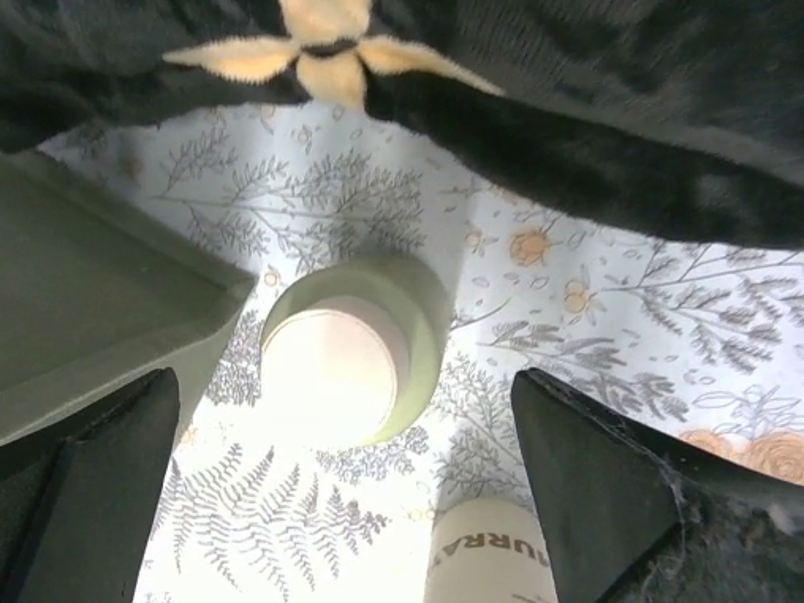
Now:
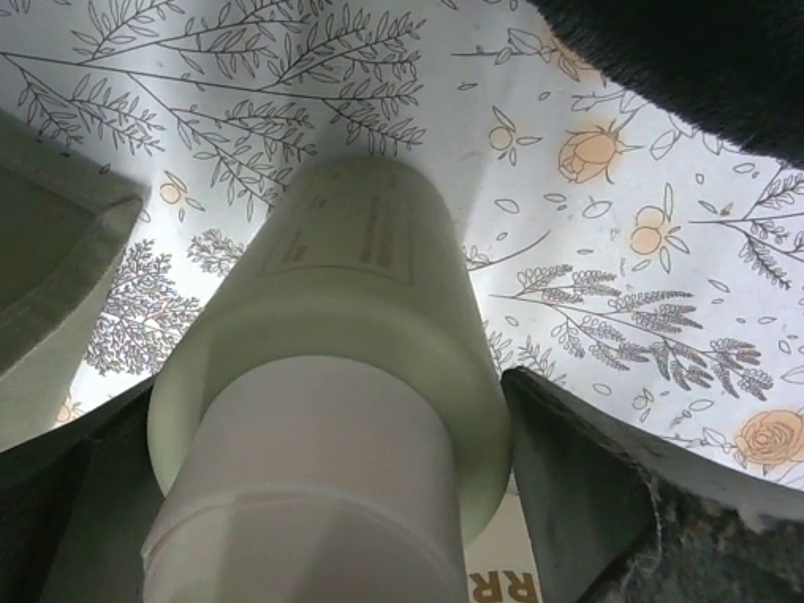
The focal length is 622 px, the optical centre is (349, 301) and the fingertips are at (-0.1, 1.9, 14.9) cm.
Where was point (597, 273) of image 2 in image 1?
[545, 326]
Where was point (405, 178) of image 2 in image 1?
[412, 261]
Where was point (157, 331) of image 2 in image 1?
[255, 373]
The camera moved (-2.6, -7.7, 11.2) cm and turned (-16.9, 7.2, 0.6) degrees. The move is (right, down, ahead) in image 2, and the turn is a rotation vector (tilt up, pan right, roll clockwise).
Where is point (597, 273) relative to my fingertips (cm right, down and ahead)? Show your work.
Match in image 1: (545, 326)
Lens distortion: small
With the camera's turn undone = (545, 326) rotated by (16.9, -7.2, -0.6) degrees = (466, 139)
Parallax in y = 139 - 273 = -134 px
Pixels from centre = 139 - 301 = -162 px
Depth = (focal length * move down - pixels from centre * move ahead) / parallax = (622 * (-7.7) - (-162) * 11.2) / (-134) = (-4789.4 - (-1814.4)) / (-134) = -2975 / (-134) = 22.2 cm
Right of the camera = (x - centre x) * depth / focal length = (597 - 349) * 22.2 / 622 = 8.9 cm
Down from the camera = (y - centre y) * depth / focal length = (273 - 301) * 22.2 / 622 = -1.0 cm
From the fingertips = (right, down, depth) - fingertips = (8.9, -1.0, 22.2) - (-0.1, 1.9, 14.9) = (9.0, -2.9, 7.3) cm
Is that point where the fingertips would close? no
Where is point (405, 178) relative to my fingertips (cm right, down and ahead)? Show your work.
Match in image 1: (412, 261)
Lens distortion: small
With the camera's turn undone = (412, 261) rotated by (16.9, -7.2, -0.6) degrees = (333, 68)
Parallax in y = 68 - 178 = -110 px
Pixels from centre = 68 - 301 = -233 px
Depth = (focal length * move down - pixels from centre * move ahead) / parallax = (622 * (-7.7) - (-233) * 11.2) / (-110) = (-4789.4 - (-2609.6)) / (-110) = -2179.8 / (-110) = 19.8 cm
Right of the camera = (x - centre x) * depth / focal length = (405 - 349) * 19.8 / 622 = 1.8 cm
Down from the camera = (y - centre y) * depth / focal length = (178 - 301) * 19.8 / 622 = -3.9 cm
From the fingertips = (right, down, depth) - fingertips = (1.8, -3.9, 19.8) - (-0.1, 1.9, 14.9) = (1.9, -5.8, 4.9) cm
Is that point where the fingertips would close? no
